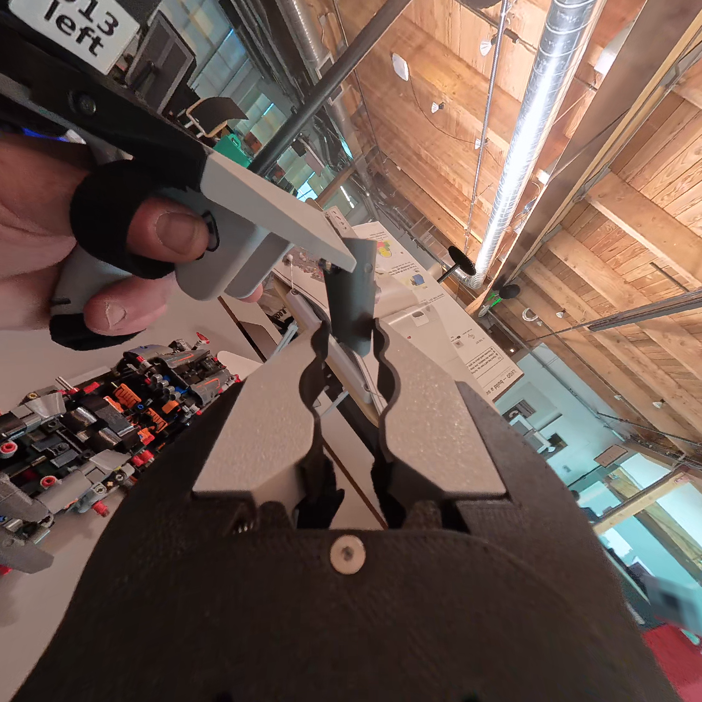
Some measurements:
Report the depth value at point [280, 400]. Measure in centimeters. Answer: ~9 centimeters
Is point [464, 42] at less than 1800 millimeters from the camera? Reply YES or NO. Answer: NO
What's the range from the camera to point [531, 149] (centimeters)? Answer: ~241 centimeters
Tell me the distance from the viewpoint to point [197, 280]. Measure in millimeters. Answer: ~131 millimeters
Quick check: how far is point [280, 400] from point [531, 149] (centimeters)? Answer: ~322 centimeters
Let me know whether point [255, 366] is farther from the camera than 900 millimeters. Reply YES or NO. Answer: NO
